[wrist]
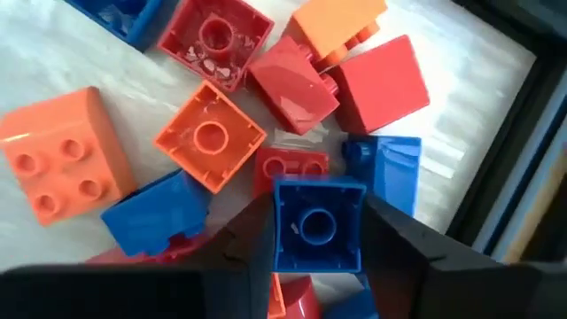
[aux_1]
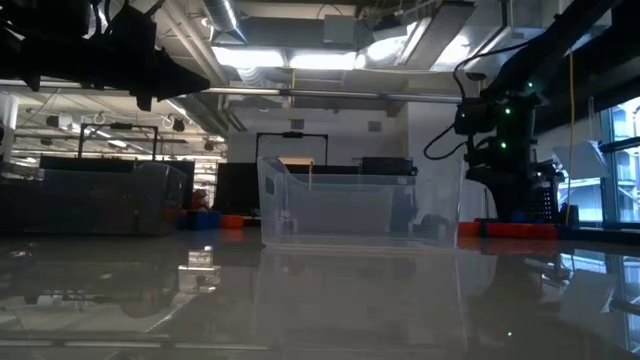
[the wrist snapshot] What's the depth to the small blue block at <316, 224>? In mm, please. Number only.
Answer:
107
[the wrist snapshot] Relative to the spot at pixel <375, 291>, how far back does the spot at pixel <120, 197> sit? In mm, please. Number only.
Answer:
29
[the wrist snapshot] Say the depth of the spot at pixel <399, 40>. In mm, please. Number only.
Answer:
111
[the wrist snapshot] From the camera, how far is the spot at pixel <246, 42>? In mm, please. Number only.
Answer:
113
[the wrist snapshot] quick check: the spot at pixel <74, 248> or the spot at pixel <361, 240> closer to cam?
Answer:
spot at pixel <361, 240>
